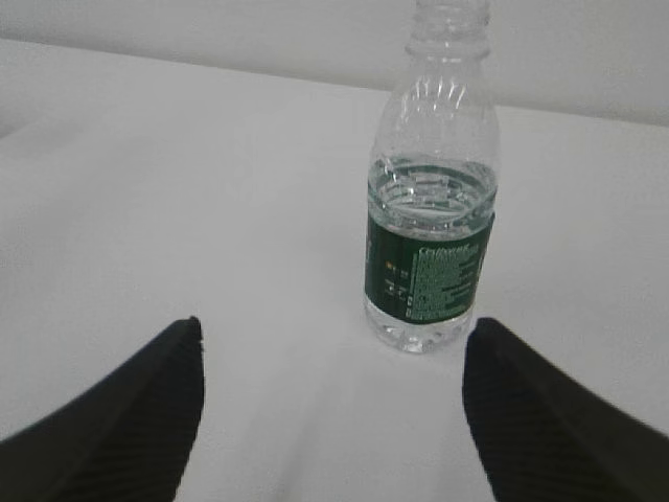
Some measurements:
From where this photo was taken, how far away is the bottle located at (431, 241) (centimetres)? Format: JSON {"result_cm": 23.0}
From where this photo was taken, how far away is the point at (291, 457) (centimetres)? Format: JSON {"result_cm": 23.2}
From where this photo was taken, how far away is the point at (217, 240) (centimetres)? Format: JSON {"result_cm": 36.0}
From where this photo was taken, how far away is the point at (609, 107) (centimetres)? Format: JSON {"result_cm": 52.2}
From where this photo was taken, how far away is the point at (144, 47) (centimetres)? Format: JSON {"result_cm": 66.6}
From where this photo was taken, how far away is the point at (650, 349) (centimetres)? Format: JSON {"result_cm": 28.0}
